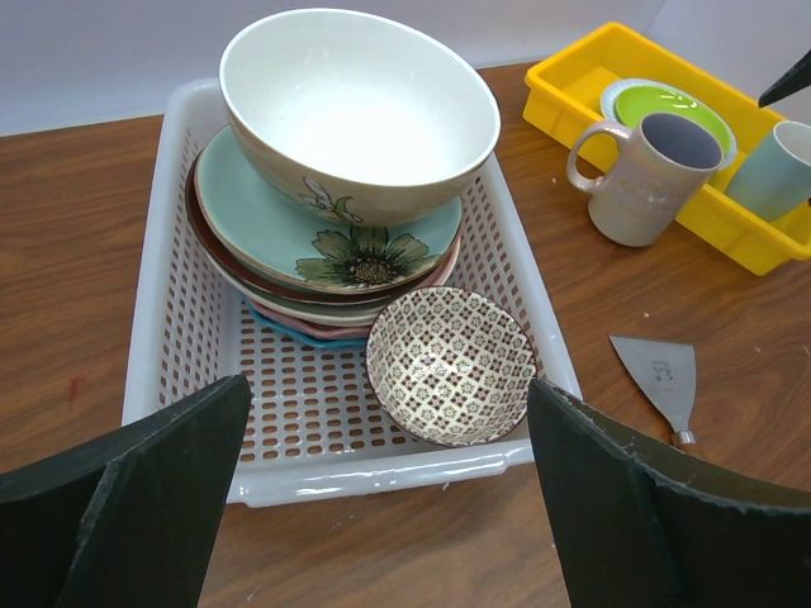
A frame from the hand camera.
Which way must the camera pan, right or left, for the yellow tray at pixel (714, 221) to arrive at the middle of the frame?
Answer: right
Does the part of the yellow tray at pixel (714, 221) fall inside the left half of the frame?
Answer: no
